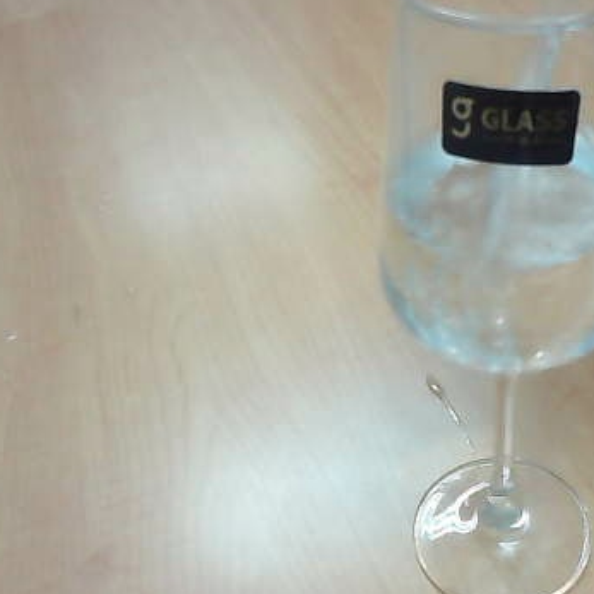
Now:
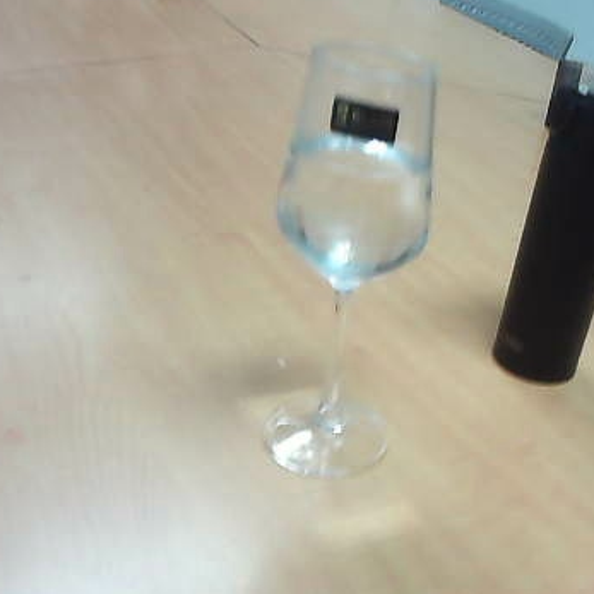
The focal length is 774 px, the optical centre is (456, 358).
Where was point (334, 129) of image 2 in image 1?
[450, 142]
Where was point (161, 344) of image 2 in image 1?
[285, 378]
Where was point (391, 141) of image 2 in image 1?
[566, 157]
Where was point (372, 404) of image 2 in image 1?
[566, 461]
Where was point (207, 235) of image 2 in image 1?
[345, 183]
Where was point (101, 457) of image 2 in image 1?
[203, 592]
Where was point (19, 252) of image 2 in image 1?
[124, 245]
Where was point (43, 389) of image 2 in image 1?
[139, 472]
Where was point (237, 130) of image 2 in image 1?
[382, 9]
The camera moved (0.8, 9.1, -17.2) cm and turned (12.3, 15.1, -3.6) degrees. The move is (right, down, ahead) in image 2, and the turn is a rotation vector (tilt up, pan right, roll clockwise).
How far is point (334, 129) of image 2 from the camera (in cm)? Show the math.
Same point in image 1: (450, 142)
Lens distortion: small
Corrected for the turn = (450, 142) rotated by (-12.3, -15.1, 3.6) degrees = (253, 303)
Disparity in y = 303 - 129 = 174 px
Pixels from centre = 303 - 358 = -55 px
Depth = (focal length × move down - pixels from centre × move ahead) / disparity = (774 × 9.1 - (-55) × (-17.2)) / 174 = (7043.4 - 946) / 174 = 6097.4 / 174 = 35.0 cm
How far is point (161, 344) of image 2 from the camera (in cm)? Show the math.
Same point in image 1: (285, 378)
Lens distortion: small
Corrected for the turn = (285, 378) rotated by (-12.3, -15.1, 3.6) degrees = (36, 540)
Disparity in y = 540 - 344 = 196 px
Pixels from centre = 540 - 358 = 182 px
Depth = (focal length × move down - pixels from centre × move ahead) / disparity = (774 × 9.1 - 182 × (-17.2)) / 196 = (7043.4 - (-3130.4)) / 196 = 10173.8 / 196 = 51.9 cm
